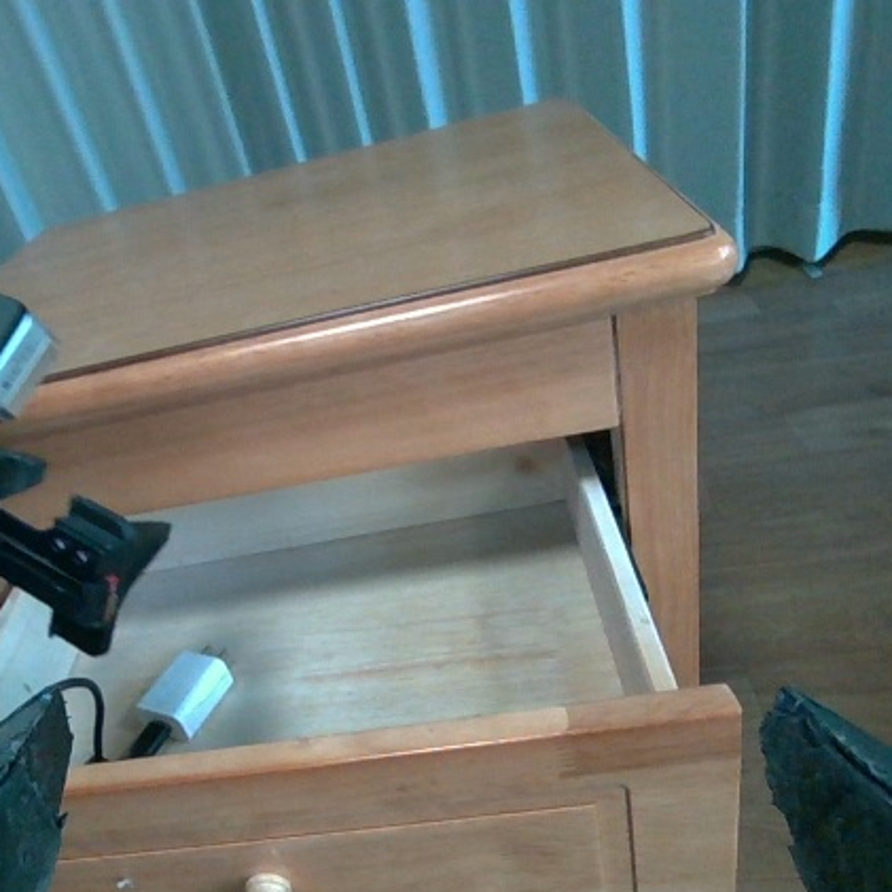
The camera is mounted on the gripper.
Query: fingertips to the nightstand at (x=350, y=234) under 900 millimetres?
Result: yes
